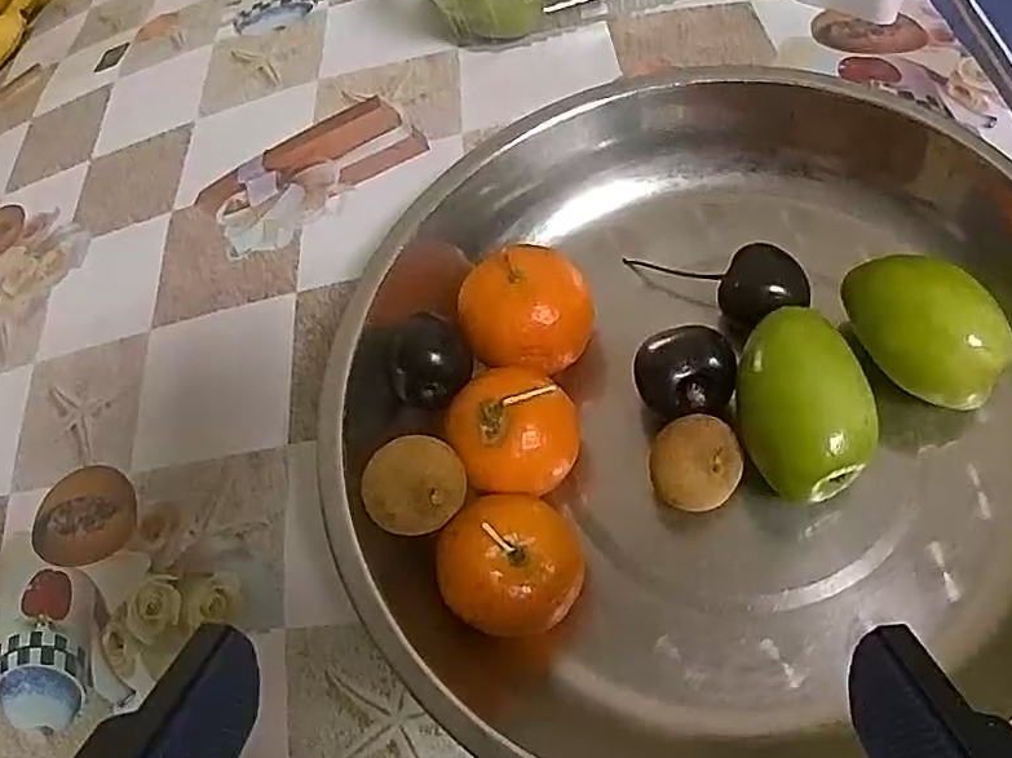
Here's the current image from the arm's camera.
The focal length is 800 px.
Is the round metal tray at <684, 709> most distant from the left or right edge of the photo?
left
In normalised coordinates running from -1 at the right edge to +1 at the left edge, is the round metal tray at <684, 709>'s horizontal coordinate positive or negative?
negative
